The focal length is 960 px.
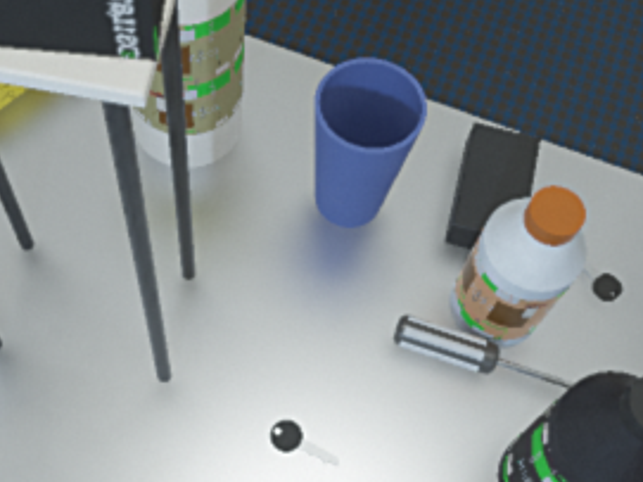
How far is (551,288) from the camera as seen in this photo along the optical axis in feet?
1.753

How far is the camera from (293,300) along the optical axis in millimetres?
617

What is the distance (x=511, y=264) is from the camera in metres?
0.532

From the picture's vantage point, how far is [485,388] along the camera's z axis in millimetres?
603

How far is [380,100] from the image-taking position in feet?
1.955

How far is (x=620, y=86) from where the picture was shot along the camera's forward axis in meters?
1.563

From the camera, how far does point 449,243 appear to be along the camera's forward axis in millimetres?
644
